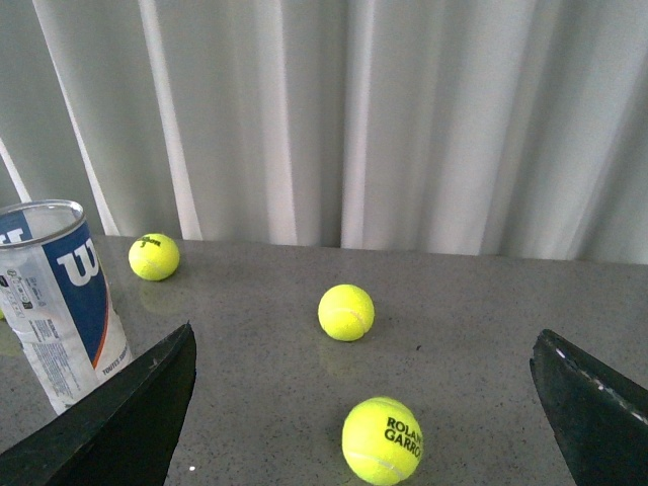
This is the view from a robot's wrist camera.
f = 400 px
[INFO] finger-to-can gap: 275 millimetres
